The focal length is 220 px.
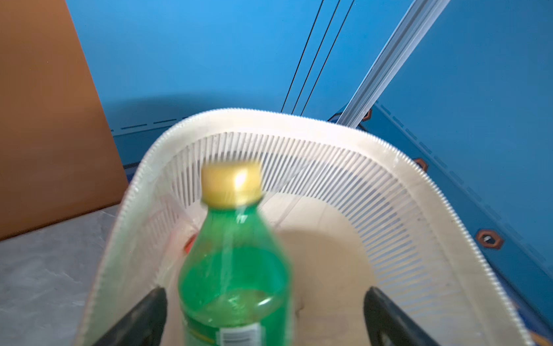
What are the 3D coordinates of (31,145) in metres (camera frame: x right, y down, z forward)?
(-0.304, -0.032, 0.260)

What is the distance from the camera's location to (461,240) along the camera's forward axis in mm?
184

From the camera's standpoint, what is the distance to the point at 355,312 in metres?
0.266

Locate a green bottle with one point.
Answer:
[235,271]

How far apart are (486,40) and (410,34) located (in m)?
0.131

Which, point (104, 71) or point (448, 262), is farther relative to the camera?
point (104, 71)

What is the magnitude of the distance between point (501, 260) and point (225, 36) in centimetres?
67.9

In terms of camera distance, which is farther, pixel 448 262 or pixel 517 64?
pixel 517 64

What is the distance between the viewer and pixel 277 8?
0.316 m

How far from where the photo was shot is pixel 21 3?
178 millimetres

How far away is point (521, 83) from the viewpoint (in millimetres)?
409

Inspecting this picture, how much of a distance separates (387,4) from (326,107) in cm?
23.0

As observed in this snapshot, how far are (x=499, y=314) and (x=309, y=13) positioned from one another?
39.1 centimetres

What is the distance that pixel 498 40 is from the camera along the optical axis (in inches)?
16.45

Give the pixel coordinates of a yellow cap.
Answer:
(231, 184)

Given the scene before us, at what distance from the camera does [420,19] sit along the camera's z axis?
18.86 inches

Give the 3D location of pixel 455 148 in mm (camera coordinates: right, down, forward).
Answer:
(394, -50, 509)

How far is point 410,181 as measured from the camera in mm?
219

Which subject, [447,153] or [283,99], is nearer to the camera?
[283,99]
